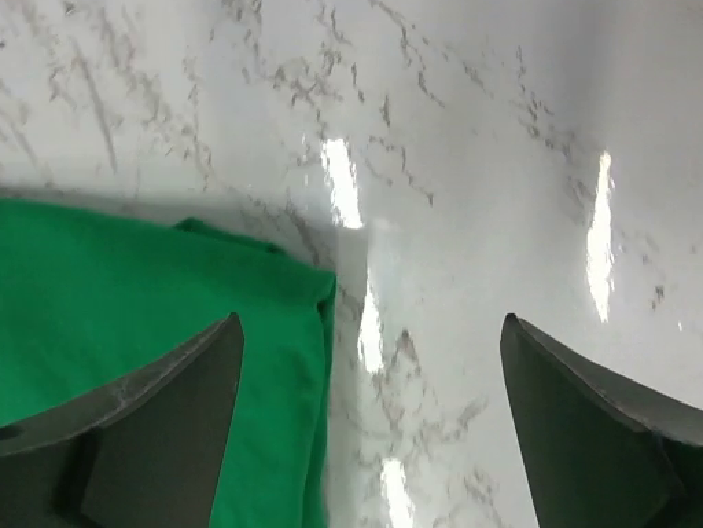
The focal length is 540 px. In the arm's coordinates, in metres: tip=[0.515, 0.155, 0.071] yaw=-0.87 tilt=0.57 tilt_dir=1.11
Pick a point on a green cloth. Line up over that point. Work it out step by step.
Green cloth: pixel (63, 299)
Where the gripper would land: (408, 259)
Gap right in the picture ≈ -0.146 m
Gap up in the picture ≈ -0.024 m
Picture right, in the arm's axes = (cos(yaw), sin(yaw)) = (cos(-0.87), sin(-0.87)) = (0.645, -0.764)
Picture up, in the arm's axes = (-sin(yaw), cos(yaw)) = (0.764, 0.645)
Move = gap right × picture right + gap up × picture up = -0.146 × (0.645, -0.764) + (-0.024) × (0.764, 0.645) = (-0.113, 0.096) m
New position = tip + move = (0.515, 0.155) + (-0.113, 0.096) = (0.402, 0.251) m
Distance to move = √((-0.113)² + 0.096²) = 0.148 m
Lined up before moving (within 0.02 m)? 0.148 ≥ 0.02, so no
